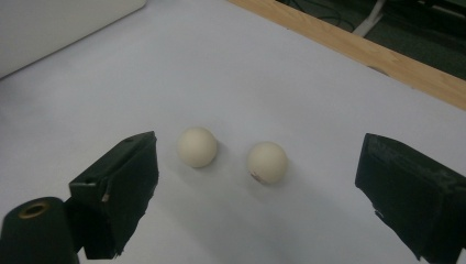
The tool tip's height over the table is 13.2 cm.
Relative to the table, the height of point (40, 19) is 5.0 cm.
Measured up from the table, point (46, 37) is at 2.8 cm.
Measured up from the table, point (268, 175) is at 2.8 cm.
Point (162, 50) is 0.0 cm above the table.
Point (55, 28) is 3.4 cm above the table.
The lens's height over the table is 22.8 cm.
